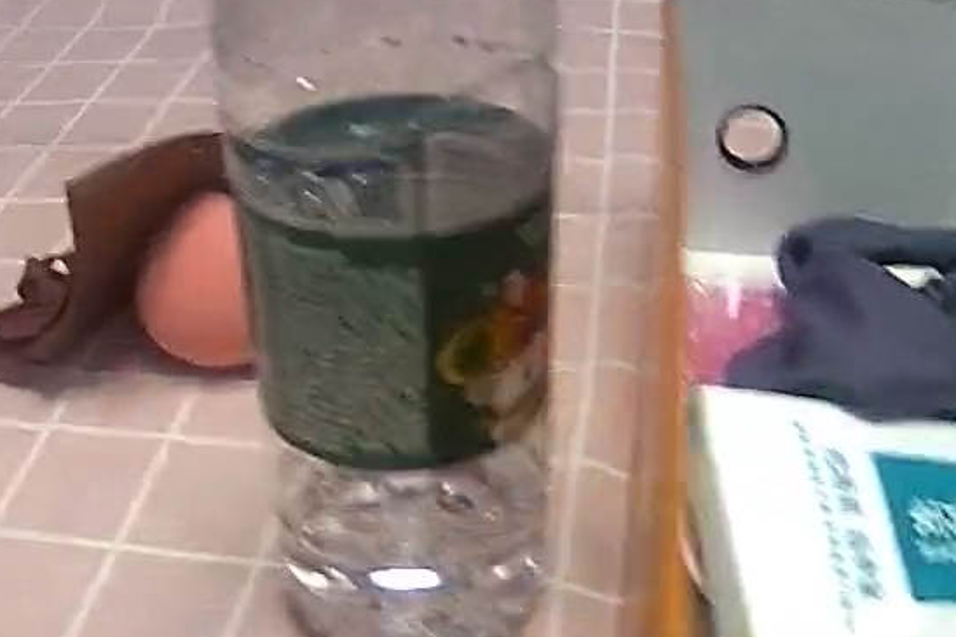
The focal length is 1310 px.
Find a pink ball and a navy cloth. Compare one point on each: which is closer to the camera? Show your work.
Pink ball: at (192, 304), depth ≈ 37.7 cm
Navy cloth: at (867, 321), depth ≈ 29.3 cm
Comparison: 29.3 < 37.7
Answer: navy cloth
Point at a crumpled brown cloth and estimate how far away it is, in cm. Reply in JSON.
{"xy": [89, 287], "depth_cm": 38.1}
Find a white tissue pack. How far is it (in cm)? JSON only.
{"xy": [881, 550], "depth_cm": 26.0}
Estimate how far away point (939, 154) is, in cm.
38.4
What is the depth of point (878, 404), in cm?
28.3
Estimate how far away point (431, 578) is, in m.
0.28
